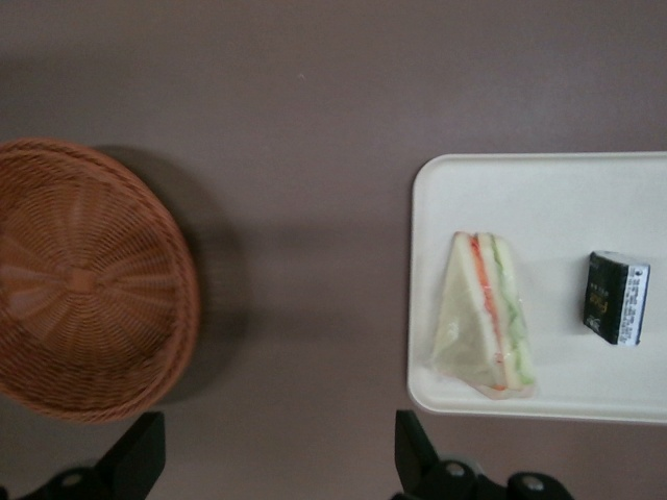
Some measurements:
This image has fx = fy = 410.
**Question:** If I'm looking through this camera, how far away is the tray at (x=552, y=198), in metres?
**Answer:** 0.378 m

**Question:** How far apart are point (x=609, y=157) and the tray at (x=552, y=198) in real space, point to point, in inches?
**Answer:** 2.3 in

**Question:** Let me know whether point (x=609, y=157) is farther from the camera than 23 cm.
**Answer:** yes

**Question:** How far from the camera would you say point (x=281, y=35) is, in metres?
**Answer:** 0.377 m

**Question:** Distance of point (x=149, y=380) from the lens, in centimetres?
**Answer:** 41.2 cm

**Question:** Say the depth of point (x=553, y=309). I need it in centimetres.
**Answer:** 39.8 cm

